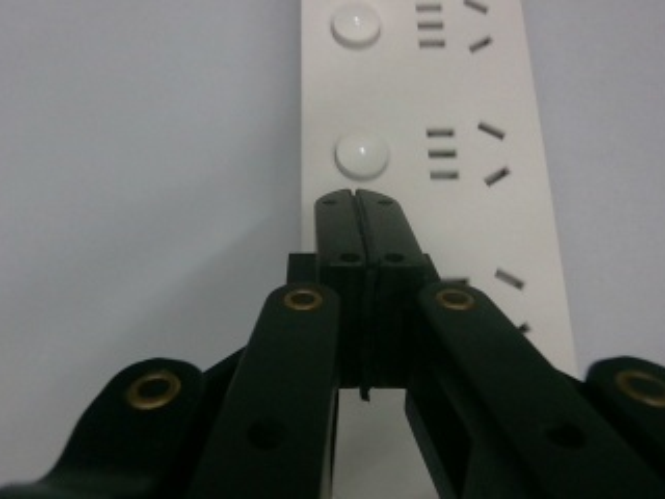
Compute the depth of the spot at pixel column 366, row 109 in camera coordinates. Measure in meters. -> Roughly 0.129 meters.
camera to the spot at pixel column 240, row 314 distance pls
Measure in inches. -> Around 5.7 inches.
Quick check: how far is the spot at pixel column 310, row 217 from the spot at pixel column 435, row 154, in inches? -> Roughly 1.6 inches.
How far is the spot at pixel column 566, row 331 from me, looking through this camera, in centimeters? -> About 11.5 centimeters.
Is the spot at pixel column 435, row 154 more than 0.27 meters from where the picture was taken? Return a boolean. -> False
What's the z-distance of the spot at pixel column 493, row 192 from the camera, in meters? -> About 0.124 meters from the camera.
